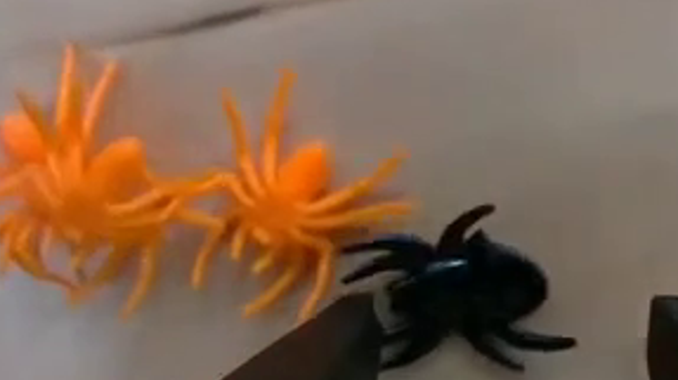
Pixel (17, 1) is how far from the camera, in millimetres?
It's 110 millimetres away.
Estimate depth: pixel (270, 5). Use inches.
Close to 4.2 inches.
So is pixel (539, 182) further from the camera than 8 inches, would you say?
No
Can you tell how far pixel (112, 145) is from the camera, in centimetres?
About 10.5 centimetres.
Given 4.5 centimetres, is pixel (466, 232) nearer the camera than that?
No
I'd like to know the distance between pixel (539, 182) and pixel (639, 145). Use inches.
0.6 inches or so.
